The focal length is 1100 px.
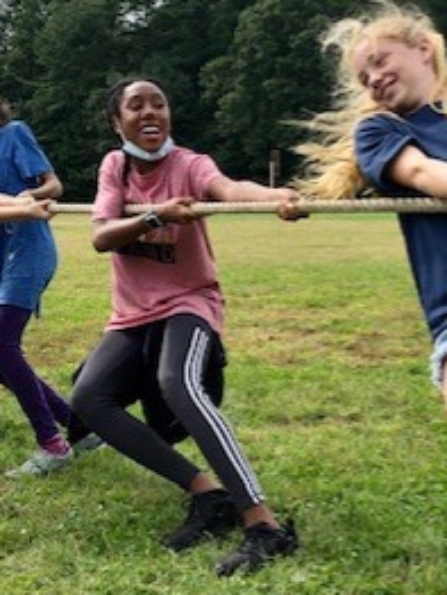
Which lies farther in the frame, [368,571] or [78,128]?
[78,128]

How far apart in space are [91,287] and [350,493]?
910 cm

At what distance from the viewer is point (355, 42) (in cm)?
375

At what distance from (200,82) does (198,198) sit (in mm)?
72800

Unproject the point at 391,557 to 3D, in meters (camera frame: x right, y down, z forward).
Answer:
(0.64, 0.99, 4.34)

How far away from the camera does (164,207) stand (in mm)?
4521

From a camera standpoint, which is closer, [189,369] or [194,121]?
[189,369]

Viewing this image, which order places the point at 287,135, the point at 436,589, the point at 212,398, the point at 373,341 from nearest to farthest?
the point at 436,589 → the point at 212,398 → the point at 373,341 → the point at 287,135

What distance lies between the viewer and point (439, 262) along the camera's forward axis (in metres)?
3.46

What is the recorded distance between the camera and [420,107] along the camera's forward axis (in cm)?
363

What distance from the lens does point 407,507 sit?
4919 mm

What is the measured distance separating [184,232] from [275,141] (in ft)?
215

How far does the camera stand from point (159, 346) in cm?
480

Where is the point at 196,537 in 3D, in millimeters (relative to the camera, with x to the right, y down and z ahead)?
(-113, 955, 4509)

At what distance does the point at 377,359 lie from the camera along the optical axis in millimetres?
8558

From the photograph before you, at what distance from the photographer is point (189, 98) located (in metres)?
76.5

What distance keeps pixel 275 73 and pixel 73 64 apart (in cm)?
1576

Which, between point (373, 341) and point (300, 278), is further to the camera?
point (300, 278)

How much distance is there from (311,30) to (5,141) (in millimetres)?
65005

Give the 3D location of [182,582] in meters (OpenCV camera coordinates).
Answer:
(-0.15, 1.03, 4.09)

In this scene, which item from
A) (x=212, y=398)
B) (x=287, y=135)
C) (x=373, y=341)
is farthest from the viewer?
(x=287, y=135)

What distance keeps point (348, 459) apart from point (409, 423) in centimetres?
94

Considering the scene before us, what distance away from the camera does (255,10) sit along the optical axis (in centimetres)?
7195
